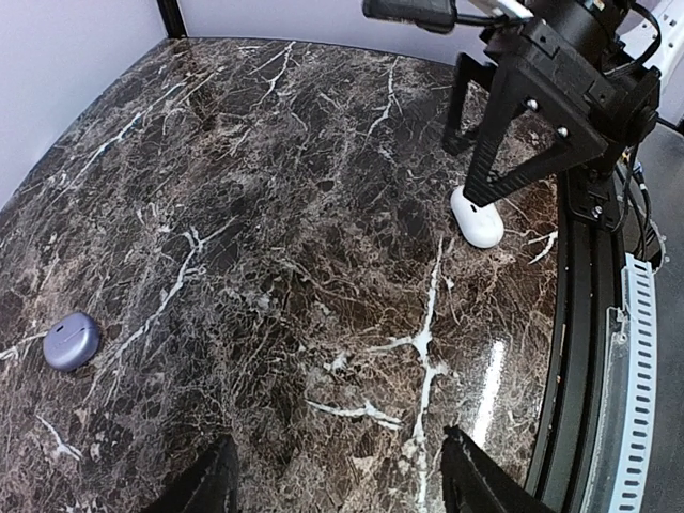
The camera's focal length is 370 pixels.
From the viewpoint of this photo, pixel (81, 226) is 36 centimeters away.
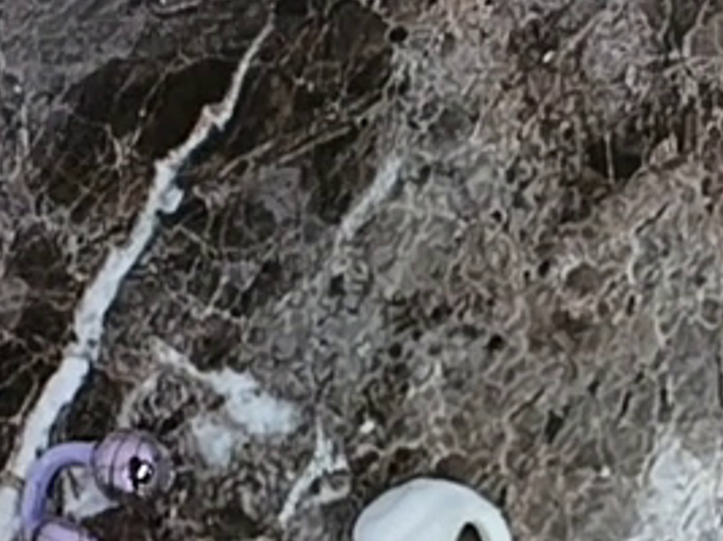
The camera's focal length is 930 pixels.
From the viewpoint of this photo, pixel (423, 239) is 16 centimeters away.
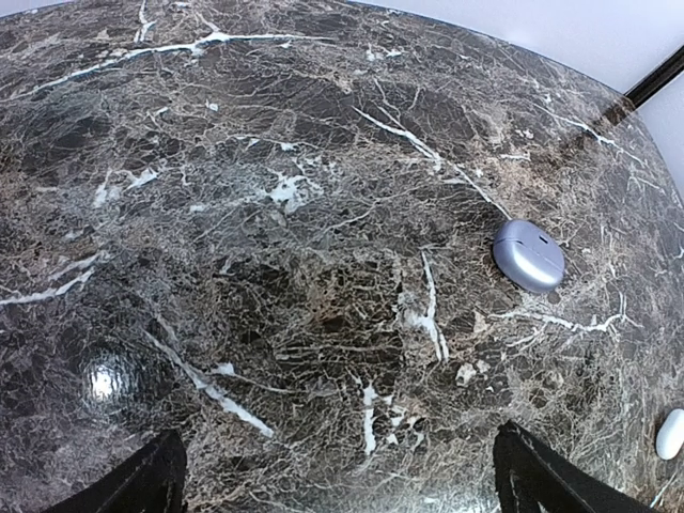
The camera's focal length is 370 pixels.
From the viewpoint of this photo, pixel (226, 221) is 21 centimeters away.
